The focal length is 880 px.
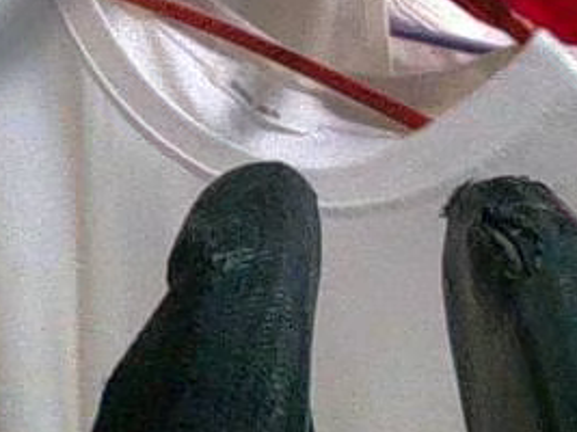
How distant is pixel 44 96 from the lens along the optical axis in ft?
1.173

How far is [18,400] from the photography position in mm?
441

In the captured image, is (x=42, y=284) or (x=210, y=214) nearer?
(x=210, y=214)

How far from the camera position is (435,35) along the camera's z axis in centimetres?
38.3

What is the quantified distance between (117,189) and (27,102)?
52mm

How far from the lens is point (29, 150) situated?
37.1cm

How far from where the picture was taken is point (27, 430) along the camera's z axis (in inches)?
17.83

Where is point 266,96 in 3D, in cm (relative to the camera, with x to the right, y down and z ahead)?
(-0.8, -4.6, 33.3)

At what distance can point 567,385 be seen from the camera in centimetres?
6.5

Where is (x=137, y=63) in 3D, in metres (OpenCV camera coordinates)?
(-0.058, -0.059, 0.336)

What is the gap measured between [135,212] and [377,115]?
10.8cm

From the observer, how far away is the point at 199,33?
0.332m

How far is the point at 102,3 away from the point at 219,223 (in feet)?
0.896

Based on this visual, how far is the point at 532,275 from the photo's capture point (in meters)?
0.075

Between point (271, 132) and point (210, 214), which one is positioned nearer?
point (210, 214)

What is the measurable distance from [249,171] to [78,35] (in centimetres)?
26.3

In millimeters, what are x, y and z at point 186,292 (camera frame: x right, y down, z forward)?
(-9, 6, 76)

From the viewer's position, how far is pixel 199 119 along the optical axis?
32.9 cm
